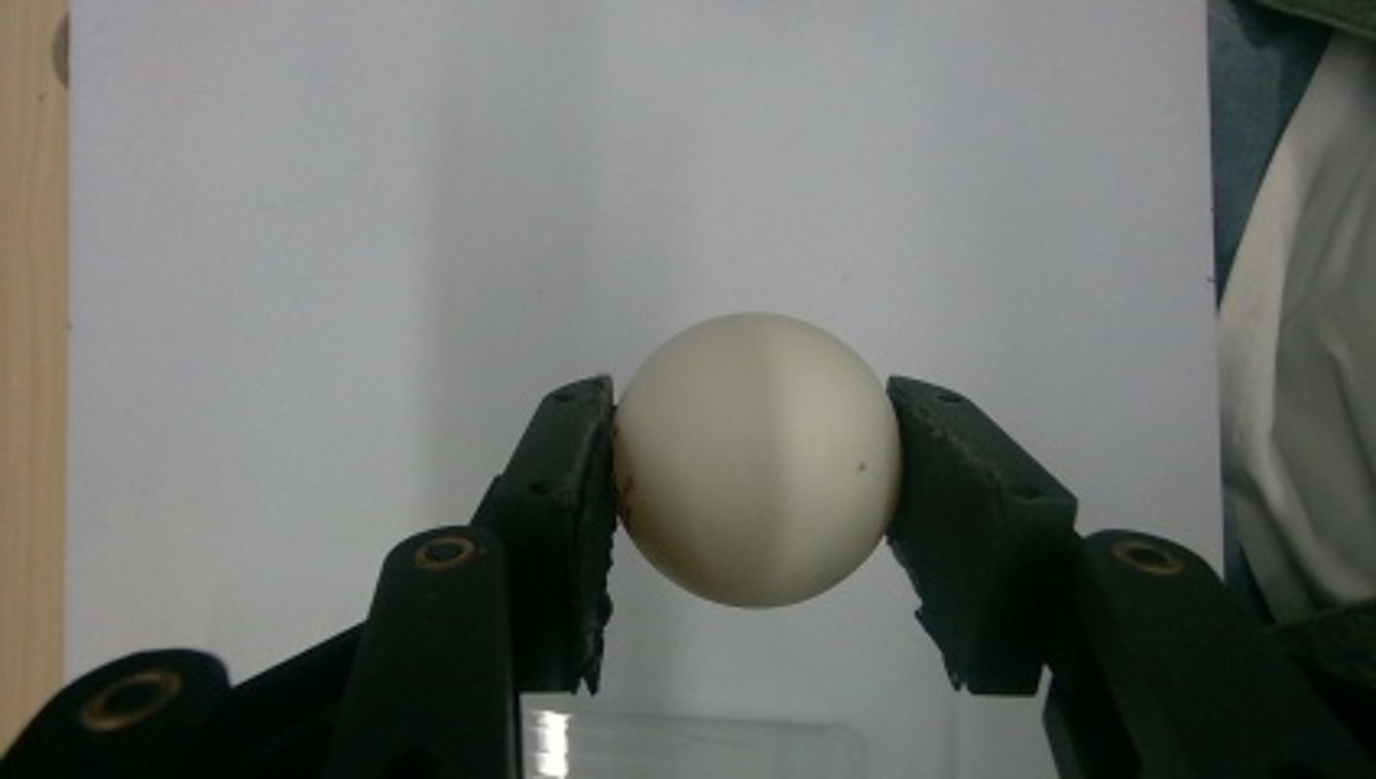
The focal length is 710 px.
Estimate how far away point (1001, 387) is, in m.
0.269
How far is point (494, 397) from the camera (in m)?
0.307
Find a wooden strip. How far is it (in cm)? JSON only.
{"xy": [37, 258], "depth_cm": 37.7}
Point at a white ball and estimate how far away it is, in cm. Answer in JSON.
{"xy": [757, 426], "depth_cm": 7.6}
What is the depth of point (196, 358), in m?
0.337
